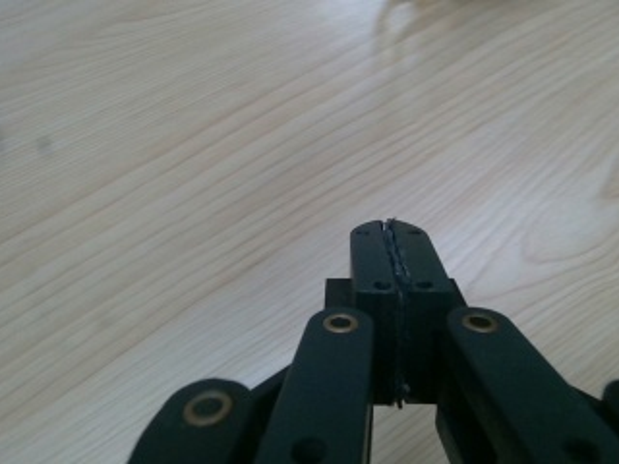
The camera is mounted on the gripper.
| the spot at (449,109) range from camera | 18.5 centimetres. |
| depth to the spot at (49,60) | 24.0 centimetres. |
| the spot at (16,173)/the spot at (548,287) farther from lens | The spot at (16,173). |
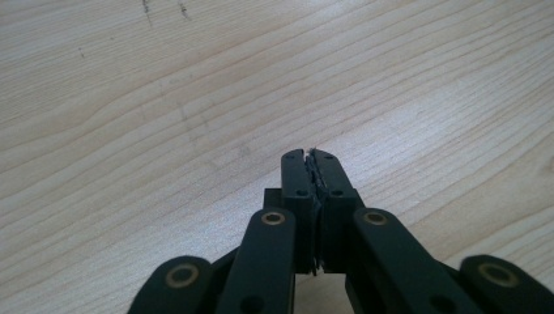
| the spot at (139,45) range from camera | 16.3 centimetres. |
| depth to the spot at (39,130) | 14.4 centimetres. |
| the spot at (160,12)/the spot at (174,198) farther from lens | The spot at (160,12). |
